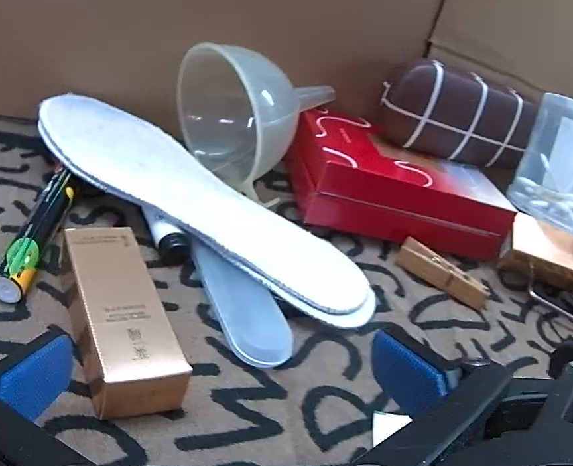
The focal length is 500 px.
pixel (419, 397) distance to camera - 11 centimeters
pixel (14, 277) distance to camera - 18 centimeters
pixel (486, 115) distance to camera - 32 centimeters
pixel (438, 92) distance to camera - 30 centimeters
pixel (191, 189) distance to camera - 27 centimeters
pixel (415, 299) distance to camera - 27 centimeters
